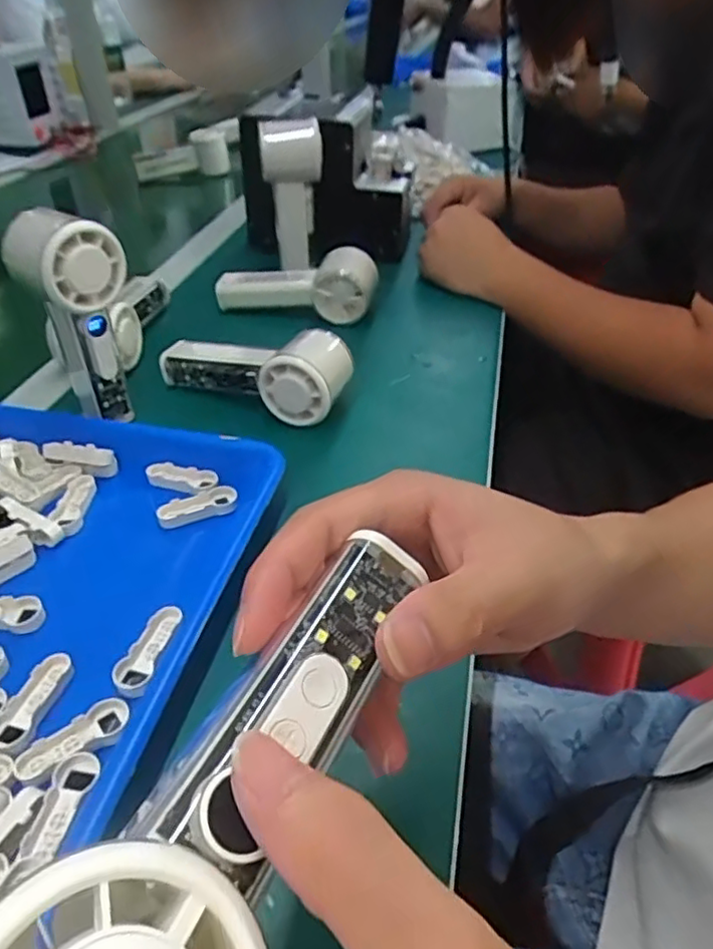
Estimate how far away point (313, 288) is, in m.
0.618
